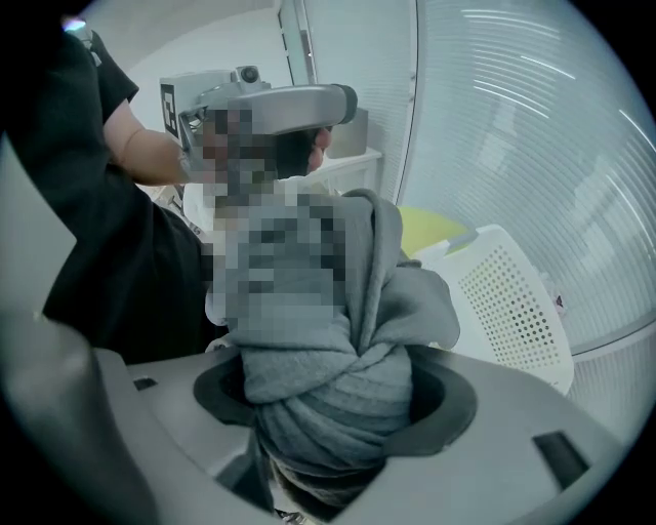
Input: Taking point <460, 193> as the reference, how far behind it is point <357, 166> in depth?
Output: Just about 0.306 m.
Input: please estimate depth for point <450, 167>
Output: Looks like 0.471 m.
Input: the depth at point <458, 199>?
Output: Maybe 0.508 m.
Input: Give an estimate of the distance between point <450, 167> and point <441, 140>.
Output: 0.115 m or so.
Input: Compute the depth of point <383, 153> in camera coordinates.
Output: Around 0.766 m.
